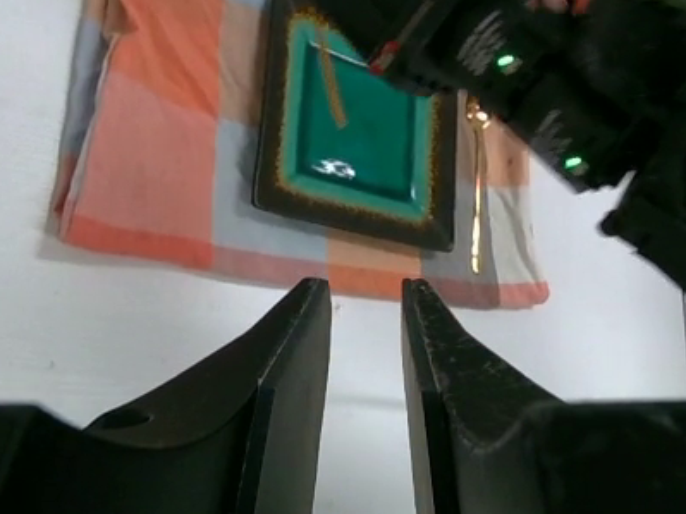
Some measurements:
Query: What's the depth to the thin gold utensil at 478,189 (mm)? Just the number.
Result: 674
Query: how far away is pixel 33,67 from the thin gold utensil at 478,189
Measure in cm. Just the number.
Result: 41.3
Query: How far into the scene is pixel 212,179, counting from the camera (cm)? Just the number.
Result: 51.2
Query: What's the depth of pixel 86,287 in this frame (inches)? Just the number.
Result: 17.8
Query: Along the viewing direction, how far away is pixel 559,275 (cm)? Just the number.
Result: 73.9
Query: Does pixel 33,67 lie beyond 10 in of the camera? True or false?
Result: True
